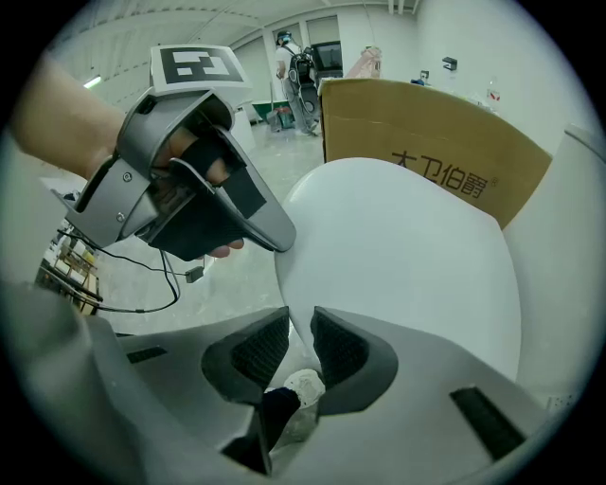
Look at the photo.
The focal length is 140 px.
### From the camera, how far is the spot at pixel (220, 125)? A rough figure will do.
approximately 0.07m

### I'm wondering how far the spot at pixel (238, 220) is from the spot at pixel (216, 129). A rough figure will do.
approximately 0.06m

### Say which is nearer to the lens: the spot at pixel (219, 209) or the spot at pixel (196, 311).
the spot at pixel (219, 209)

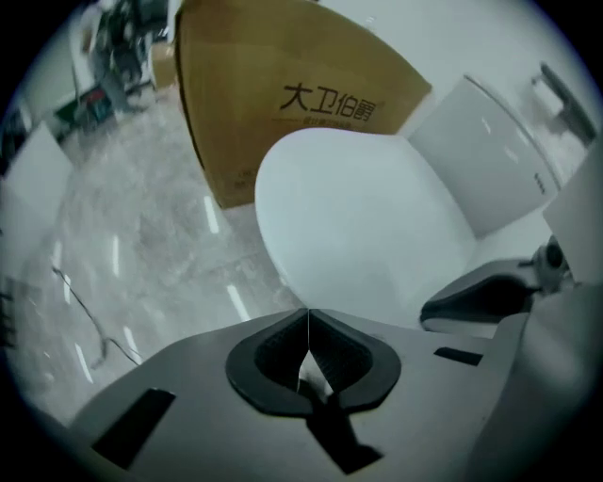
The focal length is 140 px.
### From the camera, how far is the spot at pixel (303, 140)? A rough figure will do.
approximately 0.17m

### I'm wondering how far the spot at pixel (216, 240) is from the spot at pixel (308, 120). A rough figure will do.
approximately 0.51m

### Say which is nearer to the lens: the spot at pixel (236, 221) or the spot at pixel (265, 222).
the spot at pixel (265, 222)

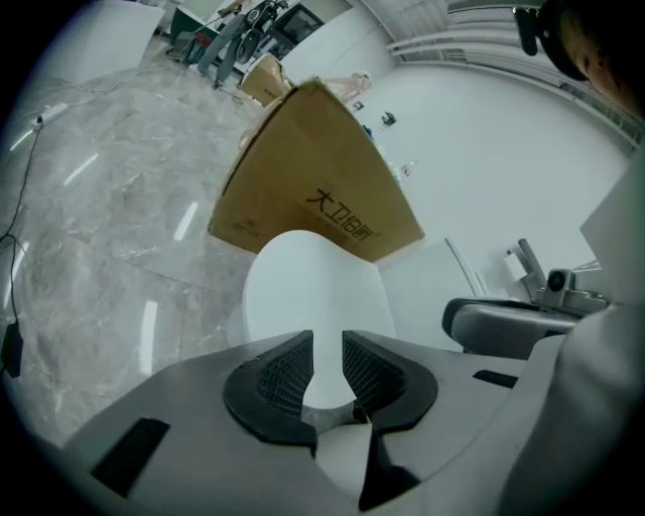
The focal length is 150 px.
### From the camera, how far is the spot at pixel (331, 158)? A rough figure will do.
approximately 0.37m

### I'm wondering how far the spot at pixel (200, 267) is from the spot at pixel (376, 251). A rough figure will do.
approximately 0.79m

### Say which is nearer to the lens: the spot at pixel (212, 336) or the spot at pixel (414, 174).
the spot at pixel (212, 336)

